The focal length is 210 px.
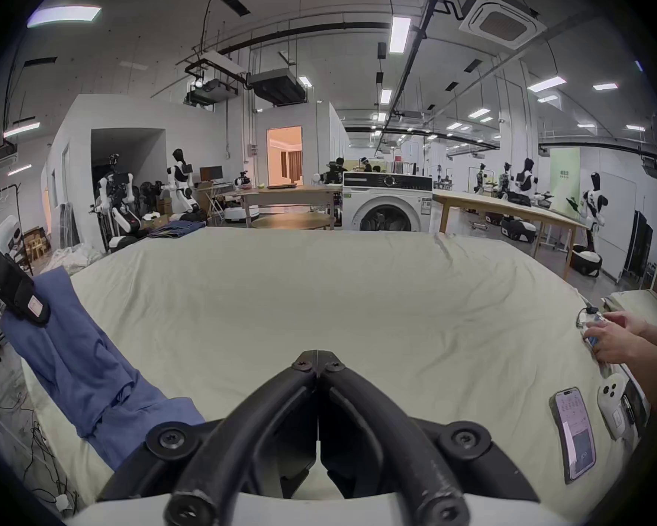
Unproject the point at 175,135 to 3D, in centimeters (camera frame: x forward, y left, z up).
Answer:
(352.4, 359.2, 304.7)

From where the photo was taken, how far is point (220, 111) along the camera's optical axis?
4.651 m

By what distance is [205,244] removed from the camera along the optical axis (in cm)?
77.6

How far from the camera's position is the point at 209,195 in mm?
4111

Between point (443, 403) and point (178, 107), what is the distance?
6.313 metres

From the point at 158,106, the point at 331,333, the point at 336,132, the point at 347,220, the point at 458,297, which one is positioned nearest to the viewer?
the point at 331,333

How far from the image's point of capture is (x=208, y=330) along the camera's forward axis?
0.330 metres

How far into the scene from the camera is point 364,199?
1.293m

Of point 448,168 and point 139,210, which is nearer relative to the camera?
point 139,210

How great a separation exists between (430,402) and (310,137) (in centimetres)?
655.0

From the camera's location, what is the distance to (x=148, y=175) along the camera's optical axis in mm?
3635

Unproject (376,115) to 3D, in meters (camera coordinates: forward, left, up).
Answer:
(6.746, -1.934, 5.653)

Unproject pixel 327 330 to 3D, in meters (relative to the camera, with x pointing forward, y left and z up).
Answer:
(0.351, 0.002, -0.115)

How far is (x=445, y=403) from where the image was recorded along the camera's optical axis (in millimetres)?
207

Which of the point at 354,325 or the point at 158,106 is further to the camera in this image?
the point at 158,106

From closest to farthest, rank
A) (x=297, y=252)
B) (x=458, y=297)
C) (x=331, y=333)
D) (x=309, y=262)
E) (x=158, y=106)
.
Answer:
(x=331, y=333)
(x=458, y=297)
(x=309, y=262)
(x=297, y=252)
(x=158, y=106)

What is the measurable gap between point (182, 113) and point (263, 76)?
2193 mm

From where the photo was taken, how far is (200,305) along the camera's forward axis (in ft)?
1.303

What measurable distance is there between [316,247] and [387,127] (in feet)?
26.733

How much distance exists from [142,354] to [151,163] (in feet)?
18.767

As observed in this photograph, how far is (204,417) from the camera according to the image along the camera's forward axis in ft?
0.596

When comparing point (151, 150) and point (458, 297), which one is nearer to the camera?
point (458, 297)

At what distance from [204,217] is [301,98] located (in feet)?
14.634
